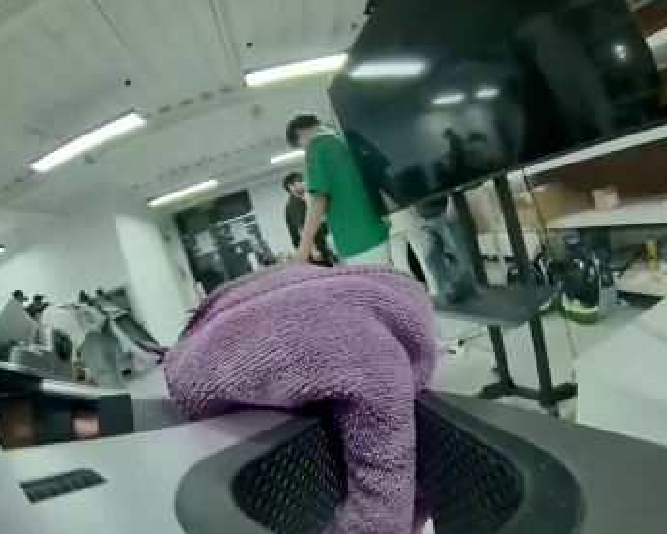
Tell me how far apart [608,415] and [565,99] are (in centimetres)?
82.6

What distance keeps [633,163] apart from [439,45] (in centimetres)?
196.6

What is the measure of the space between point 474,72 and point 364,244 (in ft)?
3.211

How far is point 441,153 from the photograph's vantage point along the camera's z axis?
2.807 feet

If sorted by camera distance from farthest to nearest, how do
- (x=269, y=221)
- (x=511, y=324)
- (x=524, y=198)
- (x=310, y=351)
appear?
1. (x=269, y=221)
2. (x=524, y=198)
3. (x=511, y=324)
4. (x=310, y=351)

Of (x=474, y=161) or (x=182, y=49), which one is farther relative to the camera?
(x=182, y=49)

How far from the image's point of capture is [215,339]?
90 mm

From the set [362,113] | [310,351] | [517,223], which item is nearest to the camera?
[310,351]

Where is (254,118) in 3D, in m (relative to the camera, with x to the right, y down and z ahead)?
(-1.166, -2.043, 3.847)

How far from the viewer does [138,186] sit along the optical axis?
15.666 feet

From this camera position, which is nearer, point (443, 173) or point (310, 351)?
point (310, 351)

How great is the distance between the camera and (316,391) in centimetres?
8.1

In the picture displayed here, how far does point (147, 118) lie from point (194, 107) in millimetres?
572

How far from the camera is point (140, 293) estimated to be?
170.27 inches

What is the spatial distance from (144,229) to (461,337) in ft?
17.553

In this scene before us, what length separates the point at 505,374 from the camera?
1.094 metres

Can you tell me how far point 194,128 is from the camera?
353.0 centimetres

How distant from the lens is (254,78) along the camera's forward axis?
2.354 metres

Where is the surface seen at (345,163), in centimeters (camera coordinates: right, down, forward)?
(4.8, -51.8, 142.0)

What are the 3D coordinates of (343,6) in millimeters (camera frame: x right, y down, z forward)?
(-8, -2302, 2071)

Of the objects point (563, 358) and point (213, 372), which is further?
point (563, 358)

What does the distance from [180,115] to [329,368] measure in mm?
3839

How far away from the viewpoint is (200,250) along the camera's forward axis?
5143 mm
